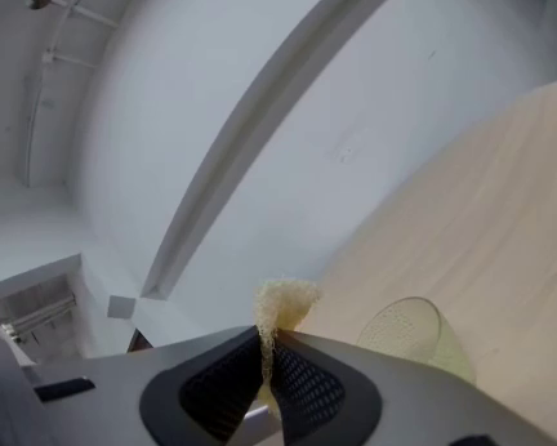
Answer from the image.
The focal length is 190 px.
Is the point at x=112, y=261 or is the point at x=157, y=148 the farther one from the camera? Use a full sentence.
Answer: Comparing how far the point at x=112, y=261 and the point at x=157, y=148 are from the camera, the farther is the point at x=112, y=261.
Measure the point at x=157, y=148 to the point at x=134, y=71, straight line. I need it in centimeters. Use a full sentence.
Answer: The point at x=157, y=148 and the point at x=134, y=71 are 62.1 centimetres apart.
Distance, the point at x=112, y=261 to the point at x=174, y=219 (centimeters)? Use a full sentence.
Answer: The point at x=112, y=261 and the point at x=174, y=219 are 85.6 centimetres apart.
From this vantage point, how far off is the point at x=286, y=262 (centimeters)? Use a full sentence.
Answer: Relative to the camera, the point at x=286, y=262 sits at a depth of 96.5 centimetres.
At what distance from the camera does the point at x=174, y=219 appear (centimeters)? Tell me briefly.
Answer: The point at x=174, y=219 is at a depth of 98.5 centimetres.
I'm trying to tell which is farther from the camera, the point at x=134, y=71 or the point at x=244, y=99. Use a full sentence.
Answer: Measured from the camera, the farther of the point at x=134, y=71 and the point at x=244, y=99 is the point at x=134, y=71.
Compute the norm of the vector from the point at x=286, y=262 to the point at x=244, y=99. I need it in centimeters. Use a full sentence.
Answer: A string stretched from the point at x=286, y=262 to the point at x=244, y=99 would measure 78.1 centimetres.
